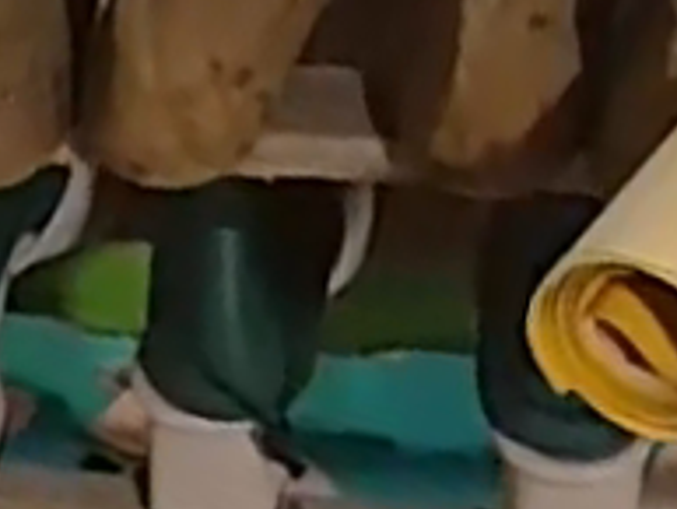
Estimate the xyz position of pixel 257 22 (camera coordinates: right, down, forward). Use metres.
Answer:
(-0.023, -0.066, 0.585)

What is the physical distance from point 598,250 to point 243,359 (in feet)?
0.85

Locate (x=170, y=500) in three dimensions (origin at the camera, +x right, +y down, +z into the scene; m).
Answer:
(-0.060, 0.087, 0.739)

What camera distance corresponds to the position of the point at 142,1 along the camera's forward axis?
1.789 ft

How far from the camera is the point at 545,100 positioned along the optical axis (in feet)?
1.84

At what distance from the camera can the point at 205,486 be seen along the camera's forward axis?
74.2 cm

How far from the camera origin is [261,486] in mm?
746

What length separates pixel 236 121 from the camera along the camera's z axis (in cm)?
58.1

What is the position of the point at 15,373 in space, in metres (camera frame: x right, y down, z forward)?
(-0.176, 0.065, 1.127)

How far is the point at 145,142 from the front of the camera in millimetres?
562

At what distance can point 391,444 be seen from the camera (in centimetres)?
108.0

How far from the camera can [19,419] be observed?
1.12m

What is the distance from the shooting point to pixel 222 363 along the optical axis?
68.5 cm
